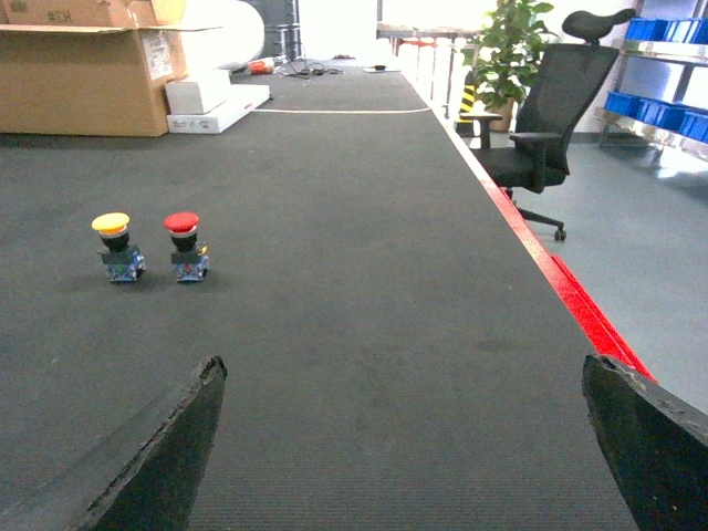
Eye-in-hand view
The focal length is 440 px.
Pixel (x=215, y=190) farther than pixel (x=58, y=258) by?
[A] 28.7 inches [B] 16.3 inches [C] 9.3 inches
C
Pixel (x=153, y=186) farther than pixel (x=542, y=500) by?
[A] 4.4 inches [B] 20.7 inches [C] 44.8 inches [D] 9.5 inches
B
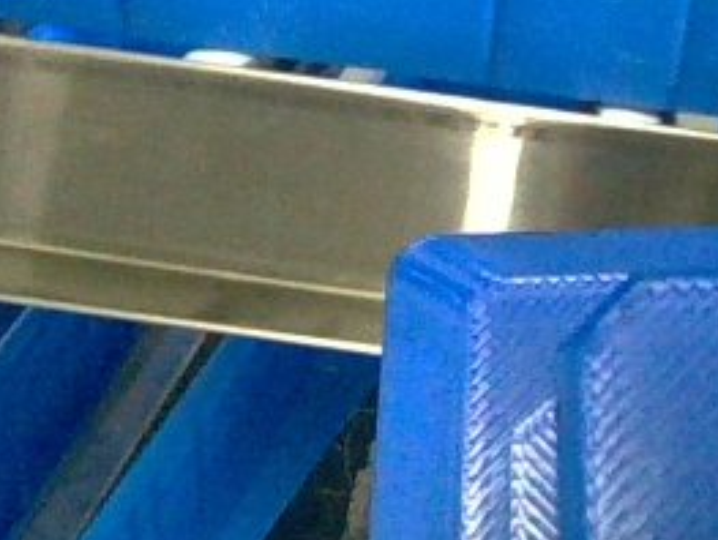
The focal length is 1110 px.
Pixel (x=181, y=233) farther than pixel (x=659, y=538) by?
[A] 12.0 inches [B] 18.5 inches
A
